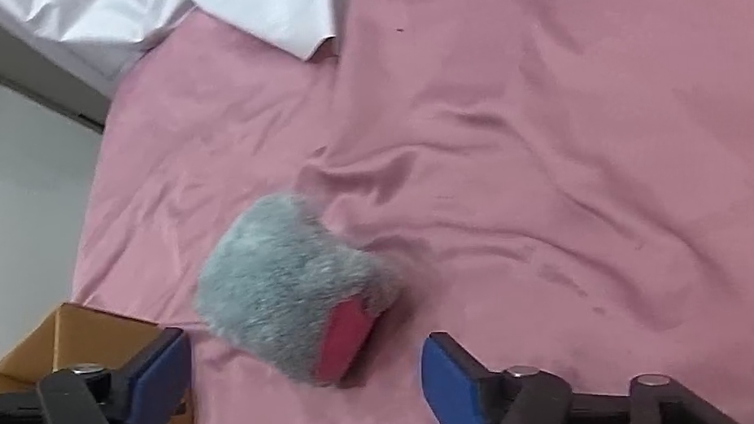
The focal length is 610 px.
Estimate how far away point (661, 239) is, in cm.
18.5
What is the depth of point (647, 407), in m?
0.08
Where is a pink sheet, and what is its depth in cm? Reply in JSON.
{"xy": [629, 101], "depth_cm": 21.4}
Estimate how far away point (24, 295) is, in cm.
142.5
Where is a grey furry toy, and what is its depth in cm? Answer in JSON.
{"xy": [285, 292], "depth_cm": 22.8}
